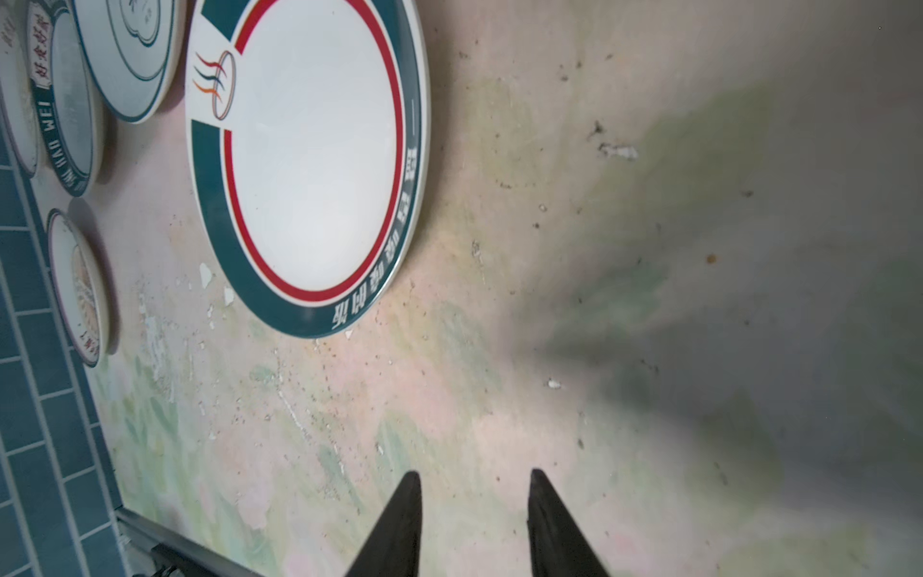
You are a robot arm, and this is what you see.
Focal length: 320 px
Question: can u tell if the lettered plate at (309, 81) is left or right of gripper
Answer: left

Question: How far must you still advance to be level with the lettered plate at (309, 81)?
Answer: around 5 in

